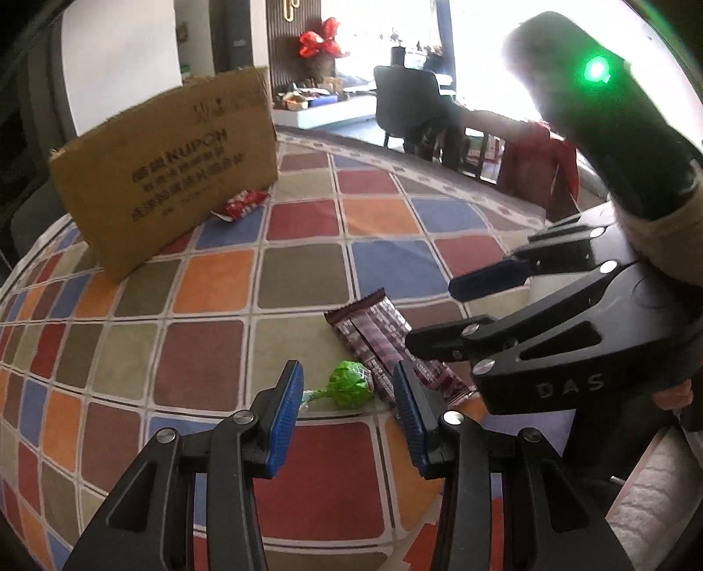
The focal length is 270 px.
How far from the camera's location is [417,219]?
0.26 m

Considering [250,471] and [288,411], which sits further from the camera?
[288,411]

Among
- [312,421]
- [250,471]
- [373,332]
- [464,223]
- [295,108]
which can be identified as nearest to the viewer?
[250,471]

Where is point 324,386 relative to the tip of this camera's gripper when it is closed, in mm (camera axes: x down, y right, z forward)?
(17, -13, 22)

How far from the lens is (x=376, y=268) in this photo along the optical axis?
0.697 ft

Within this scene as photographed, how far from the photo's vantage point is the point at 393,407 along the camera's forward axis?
0.463ft

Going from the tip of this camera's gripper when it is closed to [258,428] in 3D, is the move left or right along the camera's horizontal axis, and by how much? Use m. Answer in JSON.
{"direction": "left", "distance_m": 0.028}

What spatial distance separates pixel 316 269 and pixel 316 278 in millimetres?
10

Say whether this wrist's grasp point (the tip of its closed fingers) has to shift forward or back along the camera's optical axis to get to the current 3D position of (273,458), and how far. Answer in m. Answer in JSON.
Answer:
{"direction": "back", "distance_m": 0.064}

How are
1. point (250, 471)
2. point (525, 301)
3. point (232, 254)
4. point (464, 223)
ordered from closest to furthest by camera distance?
point (250, 471) → point (525, 301) → point (232, 254) → point (464, 223)

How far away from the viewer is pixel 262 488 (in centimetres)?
11.3

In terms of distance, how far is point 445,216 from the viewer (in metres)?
0.26

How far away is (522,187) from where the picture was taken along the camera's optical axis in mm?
509

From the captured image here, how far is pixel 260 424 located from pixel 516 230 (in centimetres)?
29.3

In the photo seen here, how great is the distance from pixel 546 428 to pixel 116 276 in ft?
1.25

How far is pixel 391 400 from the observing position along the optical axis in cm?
14.1

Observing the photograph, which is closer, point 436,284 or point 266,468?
point 266,468

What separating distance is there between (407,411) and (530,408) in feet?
0.14

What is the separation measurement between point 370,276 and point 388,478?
14.2 centimetres

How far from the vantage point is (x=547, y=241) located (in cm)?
11.5

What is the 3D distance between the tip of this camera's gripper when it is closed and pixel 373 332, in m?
0.04

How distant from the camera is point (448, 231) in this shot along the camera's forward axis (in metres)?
0.24

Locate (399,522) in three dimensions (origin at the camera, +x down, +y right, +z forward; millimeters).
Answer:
(113, 26, 100)

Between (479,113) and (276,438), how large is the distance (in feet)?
2.29

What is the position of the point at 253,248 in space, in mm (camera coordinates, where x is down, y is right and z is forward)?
(-44, -84, 227)

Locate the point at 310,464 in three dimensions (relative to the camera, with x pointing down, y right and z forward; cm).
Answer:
(8.8, -2.0, 12.3)
